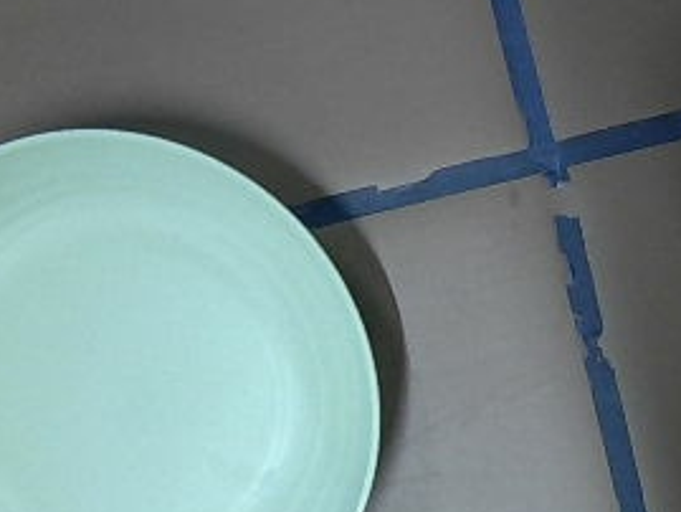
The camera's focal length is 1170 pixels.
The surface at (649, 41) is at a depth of 0.41 meters.
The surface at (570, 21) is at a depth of 0.41 meters.
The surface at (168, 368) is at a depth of 0.45 meters.
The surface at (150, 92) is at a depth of 0.45 meters.
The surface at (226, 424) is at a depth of 0.45 meters.
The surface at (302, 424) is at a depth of 0.44 meters.
